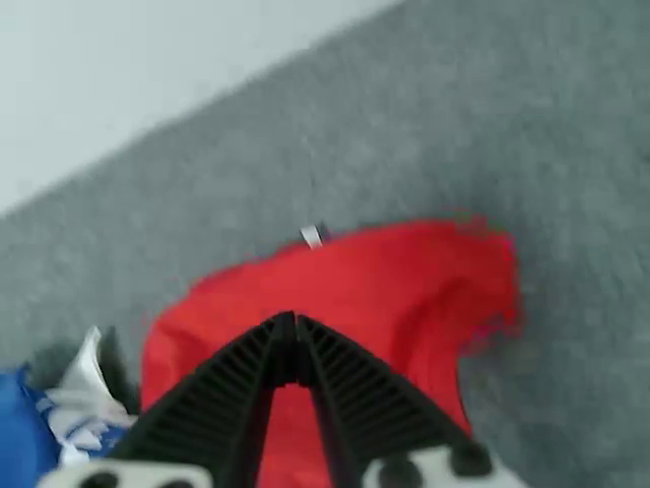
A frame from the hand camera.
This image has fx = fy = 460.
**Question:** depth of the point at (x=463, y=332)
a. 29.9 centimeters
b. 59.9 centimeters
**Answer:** a.

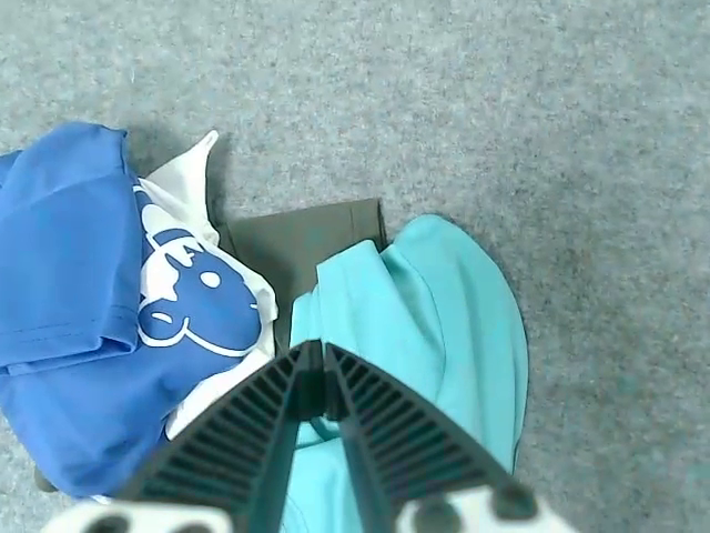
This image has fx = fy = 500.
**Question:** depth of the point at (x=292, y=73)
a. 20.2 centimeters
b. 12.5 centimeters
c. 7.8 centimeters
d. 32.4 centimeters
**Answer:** d.

